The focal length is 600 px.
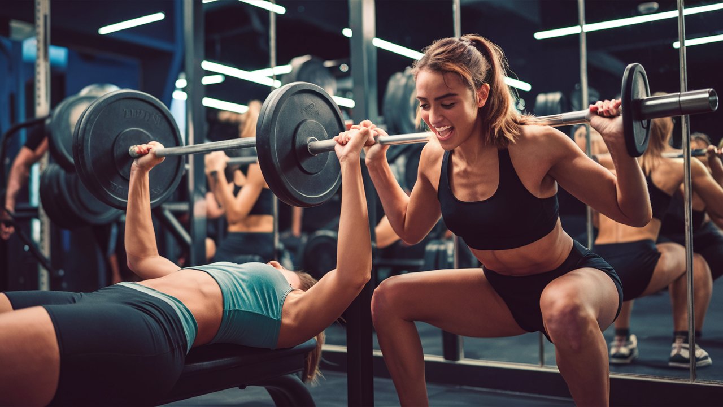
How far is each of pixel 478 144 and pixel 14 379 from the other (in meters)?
1.29

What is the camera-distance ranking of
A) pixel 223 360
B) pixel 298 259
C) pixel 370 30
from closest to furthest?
pixel 223 360, pixel 370 30, pixel 298 259

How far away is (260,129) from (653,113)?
3.68 feet

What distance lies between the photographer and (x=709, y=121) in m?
2.63

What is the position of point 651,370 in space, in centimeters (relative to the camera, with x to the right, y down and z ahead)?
(138, 79, 287)

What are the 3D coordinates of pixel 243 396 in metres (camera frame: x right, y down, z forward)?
(-0.56, 0.91, 2.86)

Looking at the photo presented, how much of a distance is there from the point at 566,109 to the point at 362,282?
191 centimetres

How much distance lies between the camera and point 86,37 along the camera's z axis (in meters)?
5.79

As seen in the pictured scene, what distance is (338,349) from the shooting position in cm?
348

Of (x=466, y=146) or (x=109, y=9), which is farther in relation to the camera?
(x=109, y=9)

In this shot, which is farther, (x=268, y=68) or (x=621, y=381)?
(x=268, y=68)

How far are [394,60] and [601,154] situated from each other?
208 cm

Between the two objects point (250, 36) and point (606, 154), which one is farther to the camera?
point (250, 36)

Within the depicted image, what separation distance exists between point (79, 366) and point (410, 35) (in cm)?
359

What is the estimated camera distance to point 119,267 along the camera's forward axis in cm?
505

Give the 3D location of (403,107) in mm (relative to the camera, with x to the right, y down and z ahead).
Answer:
(284, -658, 4121)

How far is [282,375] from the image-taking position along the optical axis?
73.0 inches

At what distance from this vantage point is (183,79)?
6457mm

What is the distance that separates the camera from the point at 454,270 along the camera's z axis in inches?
75.0

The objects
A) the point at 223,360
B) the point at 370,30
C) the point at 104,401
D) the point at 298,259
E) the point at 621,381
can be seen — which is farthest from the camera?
the point at 298,259

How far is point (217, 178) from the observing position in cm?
420

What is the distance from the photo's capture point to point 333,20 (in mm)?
4652

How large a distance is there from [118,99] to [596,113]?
1.84m
